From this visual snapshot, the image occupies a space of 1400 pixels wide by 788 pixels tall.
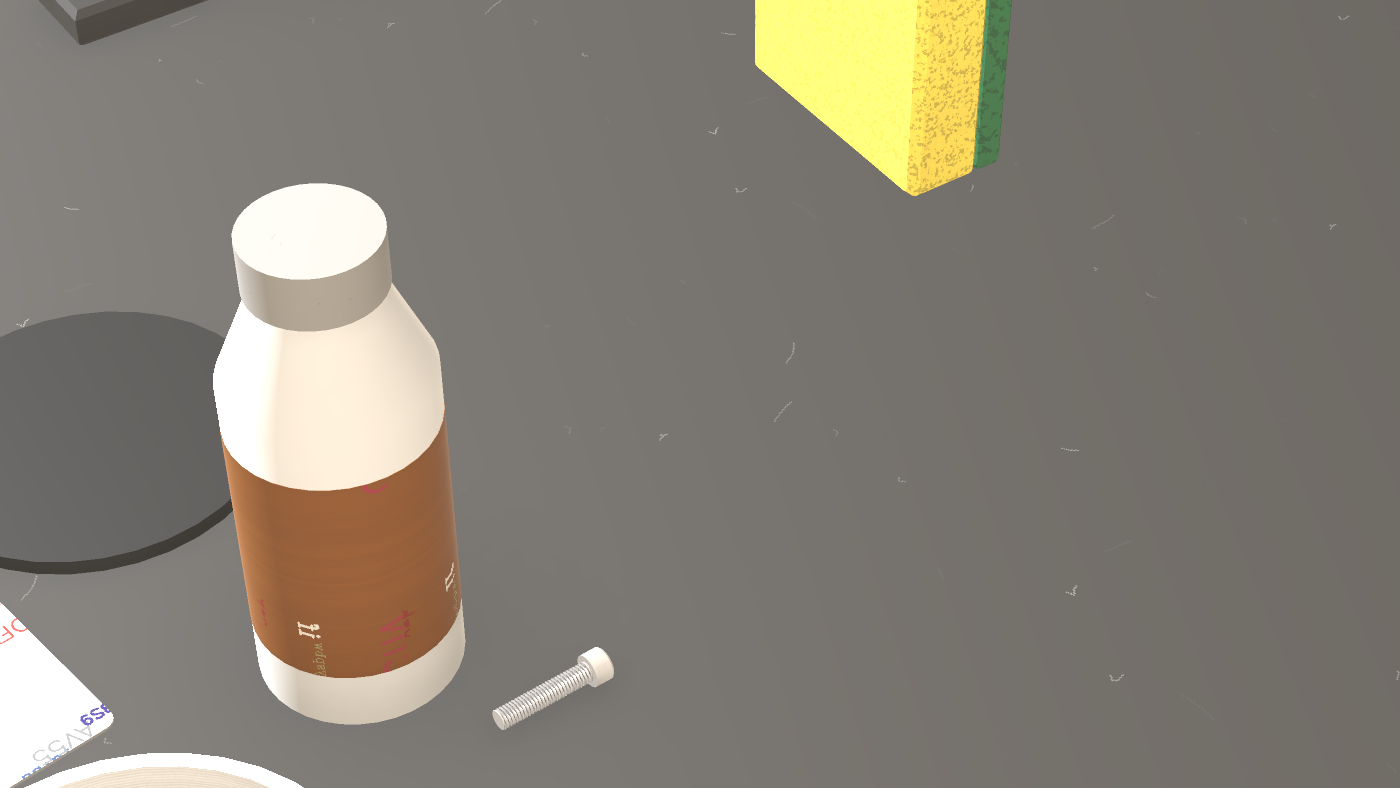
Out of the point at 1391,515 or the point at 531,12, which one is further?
the point at 531,12

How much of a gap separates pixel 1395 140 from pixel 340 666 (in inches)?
13.38

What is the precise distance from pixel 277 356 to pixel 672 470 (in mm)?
143

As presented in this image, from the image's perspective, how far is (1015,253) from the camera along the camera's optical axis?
0.711 m

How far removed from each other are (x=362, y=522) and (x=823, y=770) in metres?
0.113

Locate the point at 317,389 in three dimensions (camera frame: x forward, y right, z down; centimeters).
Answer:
(53.3, -7.5, -0.1)

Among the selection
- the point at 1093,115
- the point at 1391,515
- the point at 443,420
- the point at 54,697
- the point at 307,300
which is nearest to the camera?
the point at 307,300

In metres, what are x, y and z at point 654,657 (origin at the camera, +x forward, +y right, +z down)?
(0.606, -0.010, 0.058)

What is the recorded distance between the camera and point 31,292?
2.299ft

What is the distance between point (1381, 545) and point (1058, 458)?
0.078m

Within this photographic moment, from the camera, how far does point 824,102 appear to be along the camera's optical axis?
60.1 centimetres

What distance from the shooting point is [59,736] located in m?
0.588

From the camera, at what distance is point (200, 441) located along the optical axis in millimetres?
653

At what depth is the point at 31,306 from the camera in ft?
2.285

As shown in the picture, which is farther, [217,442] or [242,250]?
[217,442]

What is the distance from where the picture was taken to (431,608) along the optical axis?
0.580m

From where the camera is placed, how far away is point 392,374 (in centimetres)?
53.9

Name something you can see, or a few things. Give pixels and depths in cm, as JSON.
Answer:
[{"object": "bottle", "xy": [338, 463], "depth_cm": 54.0}]
